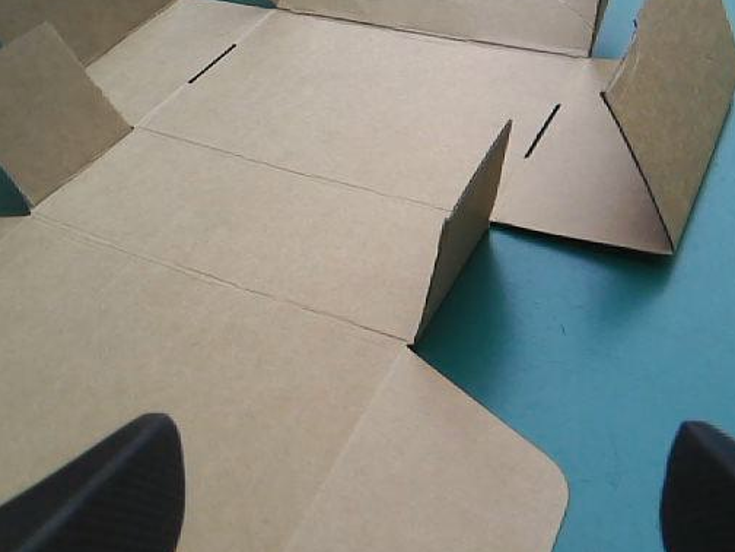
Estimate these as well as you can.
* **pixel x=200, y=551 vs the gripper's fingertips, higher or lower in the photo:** lower
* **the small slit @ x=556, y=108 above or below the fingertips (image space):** above
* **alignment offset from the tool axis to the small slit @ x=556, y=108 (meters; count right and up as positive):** (0.090, 0.009)
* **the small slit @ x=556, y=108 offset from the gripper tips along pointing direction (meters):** 0.387
